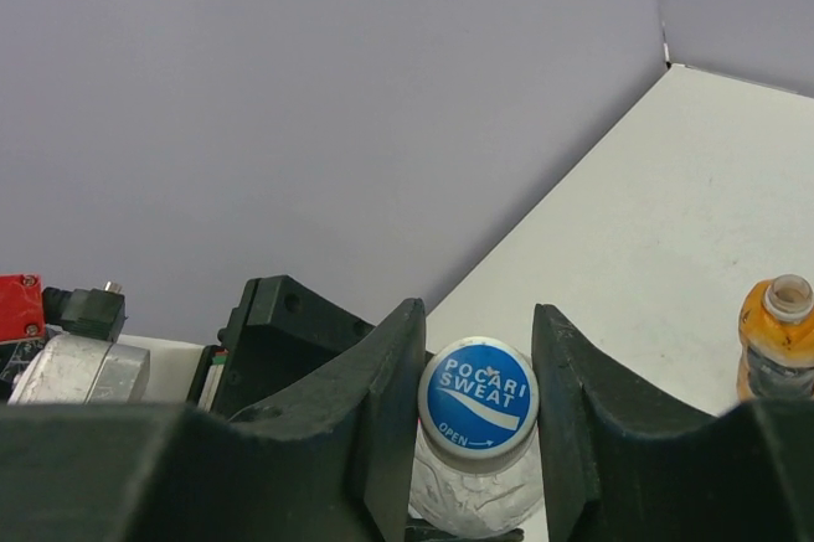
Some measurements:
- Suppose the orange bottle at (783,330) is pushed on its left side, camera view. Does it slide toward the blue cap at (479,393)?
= no
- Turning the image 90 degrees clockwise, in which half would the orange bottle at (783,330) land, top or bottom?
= bottom
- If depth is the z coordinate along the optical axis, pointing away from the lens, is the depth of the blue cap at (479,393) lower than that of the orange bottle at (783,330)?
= yes
